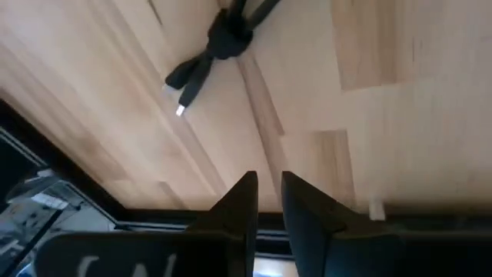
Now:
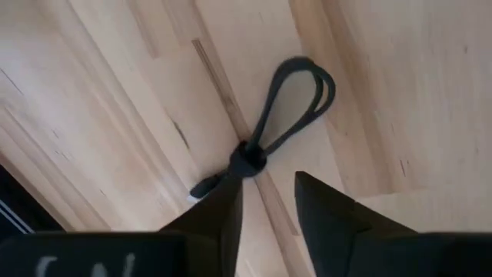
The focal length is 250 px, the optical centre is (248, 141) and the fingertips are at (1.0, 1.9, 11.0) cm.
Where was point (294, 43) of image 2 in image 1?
out of view
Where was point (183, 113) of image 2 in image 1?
out of view
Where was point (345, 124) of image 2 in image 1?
out of view
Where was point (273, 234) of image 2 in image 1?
[258, 136]
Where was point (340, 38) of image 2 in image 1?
out of view
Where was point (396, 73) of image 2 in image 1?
out of view
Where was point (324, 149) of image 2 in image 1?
[323, 23]
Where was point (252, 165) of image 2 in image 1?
[235, 37]
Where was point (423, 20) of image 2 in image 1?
out of view
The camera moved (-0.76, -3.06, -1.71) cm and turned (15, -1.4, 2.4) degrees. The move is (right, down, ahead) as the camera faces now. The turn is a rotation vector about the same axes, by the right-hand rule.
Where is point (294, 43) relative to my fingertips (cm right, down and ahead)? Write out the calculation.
In image 1: out of view, so can't triangulate
Depth by eye: about 12.1 cm
Right of the camera = (x - centre x) * depth / focal length = (294 - 248) * 12.1 / 250 = 2.2 cm
Down from the camera = (y - centre y) * depth / focal length = (43 - 141) * 12.1 / 250 = -4.7 cm
Offset = (right, down, depth) - fingertips = (2.2, -4.7, 12.1) - (1.0, 1.9, 11.0) = (1.2, -6.6, 1.1) cm
If I closed now, would that point be between the fingertips? no
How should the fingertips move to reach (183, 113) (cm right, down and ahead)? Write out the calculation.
In image 1: out of view, so can't triangulate
Depth by eye: about 15.6 cm
Right of the camera = (x - centre x) * depth / focal length = (183 - 248) * 15.6 / 250 = -4.1 cm
Down from the camera = (y - centre y) * depth / focal length = (113 - 141) * 15.6 / 250 = -1.7 cm
Offset = (right, down, depth) - fingertips = (-4.1, -1.7, 15.6) - (1.0, 1.9, 11.0) = (-5.1, -3.6, 4.6) cm
If I closed now, would that point be between the fingertips? no
